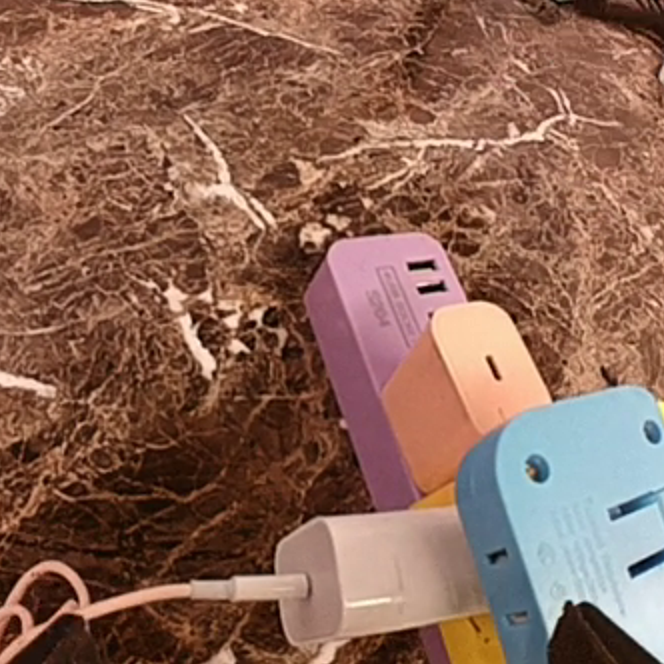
If a pan meant to centre the blue adapter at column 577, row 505 went the right way but far too far, which edge of the view would the blue adapter drift toward, left or right?
(A) left
(B) right
A
The arm must reach the purple power strip, starting from the blue adapter; which direction across the image is that, left or right?
(A) left
(B) right
A
If someone denied that the purple power strip is farther from the camera than the blue adapter, would they be right or wrong?
(A) wrong
(B) right
A
